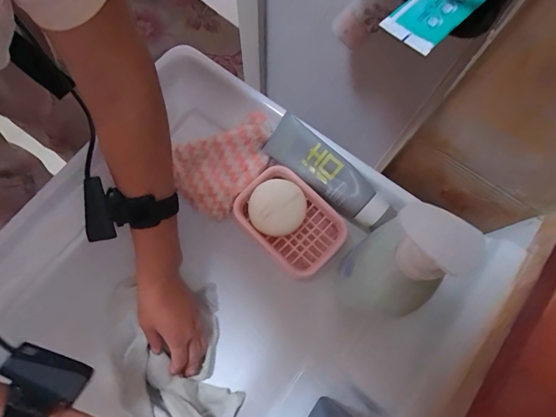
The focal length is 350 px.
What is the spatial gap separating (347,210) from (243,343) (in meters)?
0.24

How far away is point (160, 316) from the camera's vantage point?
425 millimetres

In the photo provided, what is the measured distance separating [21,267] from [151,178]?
0.21m

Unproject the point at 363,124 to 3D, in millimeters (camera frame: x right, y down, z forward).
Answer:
(176, -174, 731)

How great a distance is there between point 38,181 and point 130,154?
0.43 meters

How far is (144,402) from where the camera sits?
1.467 feet

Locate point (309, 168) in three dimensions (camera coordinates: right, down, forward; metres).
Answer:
(0.037, -0.047, 0.413)

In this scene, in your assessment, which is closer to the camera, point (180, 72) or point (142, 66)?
point (142, 66)

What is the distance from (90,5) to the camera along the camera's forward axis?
266 millimetres

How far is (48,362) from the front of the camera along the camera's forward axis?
320 millimetres

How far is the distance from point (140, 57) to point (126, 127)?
6.9 cm

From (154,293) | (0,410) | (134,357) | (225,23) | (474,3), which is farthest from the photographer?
(225,23)

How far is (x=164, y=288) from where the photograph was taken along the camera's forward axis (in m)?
0.42

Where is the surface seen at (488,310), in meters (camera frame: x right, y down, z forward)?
(0.202, 0.098, 0.340)

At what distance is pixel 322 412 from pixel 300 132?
0.30 meters

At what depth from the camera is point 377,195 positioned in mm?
398

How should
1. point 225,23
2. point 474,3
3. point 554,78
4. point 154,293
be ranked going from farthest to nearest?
point 225,23
point 154,293
point 554,78
point 474,3

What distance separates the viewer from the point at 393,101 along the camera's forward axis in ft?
2.03

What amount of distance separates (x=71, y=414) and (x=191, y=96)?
36.5 centimetres

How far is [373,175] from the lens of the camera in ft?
1.32

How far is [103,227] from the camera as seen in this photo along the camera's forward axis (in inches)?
15.27

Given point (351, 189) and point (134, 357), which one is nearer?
point (351, 189)
